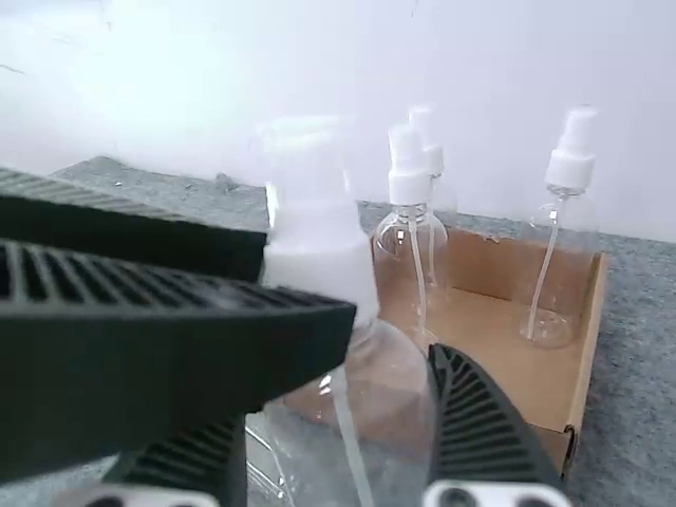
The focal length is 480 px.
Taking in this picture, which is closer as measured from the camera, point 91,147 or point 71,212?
point 71,212

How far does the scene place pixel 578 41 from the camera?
348 mm

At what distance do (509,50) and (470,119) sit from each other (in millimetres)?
62

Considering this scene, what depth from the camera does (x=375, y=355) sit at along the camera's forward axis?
0.369 feet

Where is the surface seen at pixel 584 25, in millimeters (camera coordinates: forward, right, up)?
(342, 178, 161)

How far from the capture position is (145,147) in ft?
2.10

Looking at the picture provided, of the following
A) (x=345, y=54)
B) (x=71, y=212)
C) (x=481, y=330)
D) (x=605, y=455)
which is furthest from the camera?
(x=345, y=54)

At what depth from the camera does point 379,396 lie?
4.31 inches

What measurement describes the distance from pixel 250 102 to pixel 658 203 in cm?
38.9

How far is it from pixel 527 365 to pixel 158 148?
528 millimetres

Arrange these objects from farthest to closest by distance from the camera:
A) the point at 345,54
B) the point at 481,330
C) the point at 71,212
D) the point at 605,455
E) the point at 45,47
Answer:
1. the point at 45,47
2. the point at 345,54
3. the point at 481,330
4. the point at 605,455
5. the point at 71,212

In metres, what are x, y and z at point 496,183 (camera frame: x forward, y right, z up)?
(0.433, 0.147, 0.061)

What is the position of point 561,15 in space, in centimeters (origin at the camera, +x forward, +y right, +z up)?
(34.4, 16.3, 17.0)

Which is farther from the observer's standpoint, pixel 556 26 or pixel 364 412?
pixel 556 26

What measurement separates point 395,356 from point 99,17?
0.61m

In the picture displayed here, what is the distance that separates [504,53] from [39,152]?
2.284 ft

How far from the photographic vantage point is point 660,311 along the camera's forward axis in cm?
30.2

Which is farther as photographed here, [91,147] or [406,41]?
[91,147]

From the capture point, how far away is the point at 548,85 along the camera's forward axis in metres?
0.37

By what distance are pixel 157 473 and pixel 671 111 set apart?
403mm

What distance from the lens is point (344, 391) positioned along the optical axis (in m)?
0.11

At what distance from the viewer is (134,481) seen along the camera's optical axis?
0.263ft

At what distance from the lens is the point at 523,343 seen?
0.29 meters
